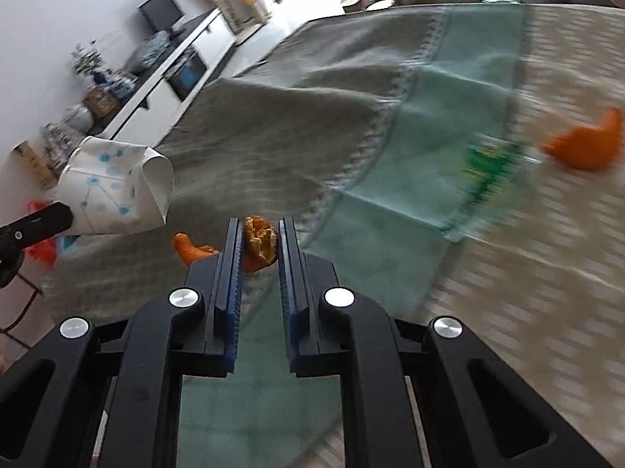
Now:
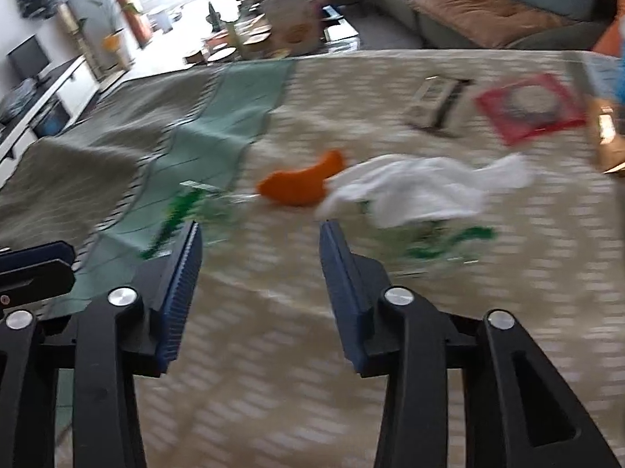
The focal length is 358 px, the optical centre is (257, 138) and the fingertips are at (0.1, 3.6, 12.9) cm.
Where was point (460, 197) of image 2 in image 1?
out of view
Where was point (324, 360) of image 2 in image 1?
out of view
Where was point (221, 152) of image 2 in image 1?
[483, 100]
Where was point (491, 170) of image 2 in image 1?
out of view
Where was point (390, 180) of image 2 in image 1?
out of view
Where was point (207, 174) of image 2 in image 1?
[469, 126]
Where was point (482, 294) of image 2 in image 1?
out of view
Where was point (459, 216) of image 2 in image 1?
out of view
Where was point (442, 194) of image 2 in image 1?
out of view
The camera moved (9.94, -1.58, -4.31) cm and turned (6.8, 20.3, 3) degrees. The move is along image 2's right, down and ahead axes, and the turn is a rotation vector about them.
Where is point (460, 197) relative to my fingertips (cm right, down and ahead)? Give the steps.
In image 1: out of view, so can't triangulate
Depth by eye ≈ 13.2 cm
Right of the camera ≈ 8.5 cm
Down from the camera ≈ 2.5 cm
From the fingertips = (right, down, depth) - fingertips = (8.5, 2.5, 13.2) - (0.1, 3.6, 12.9) = (8.4, -1.1, 0.3) cm
Between the fingers? no
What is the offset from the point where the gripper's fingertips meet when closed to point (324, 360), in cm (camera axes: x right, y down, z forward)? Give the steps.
In image 1: out of view, so can't triangulate
Depth by eye ≈ 14.1 cm
Right of the camera ≈ 3.1 cm
Down from the camera ≈ 10.3 cm
From the fingertips = (right, down, depth) - fingertips = (3.1, 10.3, 14.1) - (0.1, 3.6, 12.9) = (3.0, 6.7, 1.2) cm
Between the fingers? no
